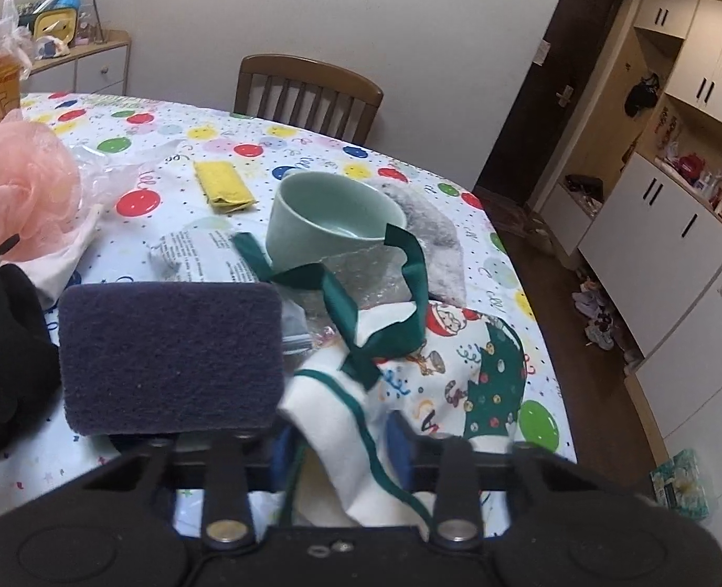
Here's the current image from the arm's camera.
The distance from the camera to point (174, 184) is 351 millimetres.
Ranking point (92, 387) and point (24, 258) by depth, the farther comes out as point (24, 258).
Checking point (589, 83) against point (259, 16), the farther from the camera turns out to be point (589, 83).
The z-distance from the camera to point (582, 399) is 1480 millimetres.
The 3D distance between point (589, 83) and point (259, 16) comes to 2532 millimetres.
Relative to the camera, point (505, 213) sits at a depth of 2676 millimetres.
